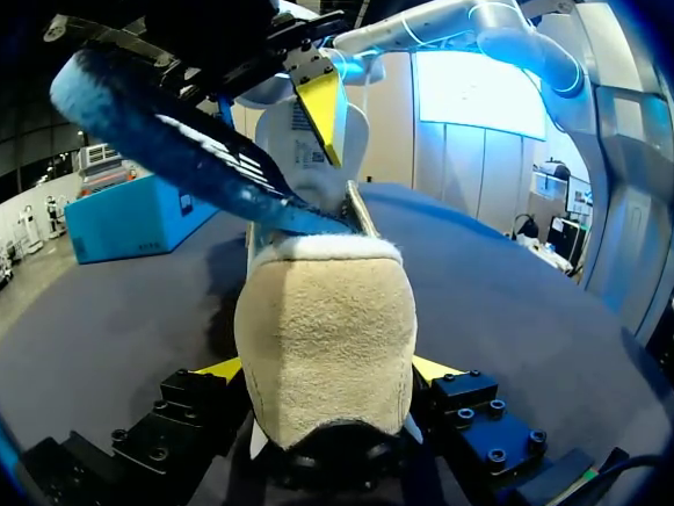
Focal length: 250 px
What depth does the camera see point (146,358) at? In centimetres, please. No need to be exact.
15 centimetres
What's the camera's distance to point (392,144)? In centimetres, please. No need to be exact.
199 centimetres
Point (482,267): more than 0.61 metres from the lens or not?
no
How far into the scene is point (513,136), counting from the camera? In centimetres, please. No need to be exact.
181 centimetres
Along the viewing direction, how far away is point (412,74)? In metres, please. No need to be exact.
1.67 metres
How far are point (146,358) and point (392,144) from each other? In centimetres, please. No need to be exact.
221 centimetres
